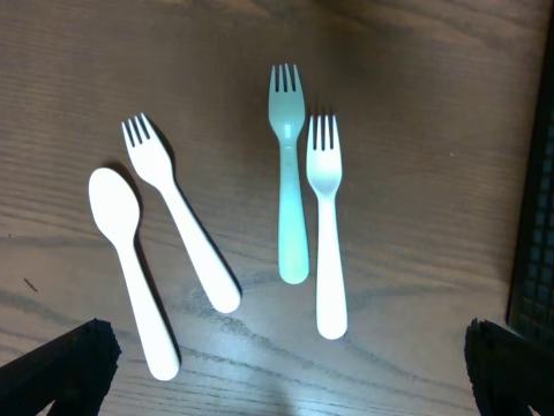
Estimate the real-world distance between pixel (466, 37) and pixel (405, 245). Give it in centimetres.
About 16.1 centimetres.
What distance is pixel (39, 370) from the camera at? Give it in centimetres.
About 7.0 centimetres.
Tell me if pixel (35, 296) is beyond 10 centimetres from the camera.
yes
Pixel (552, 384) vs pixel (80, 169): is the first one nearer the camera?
yes
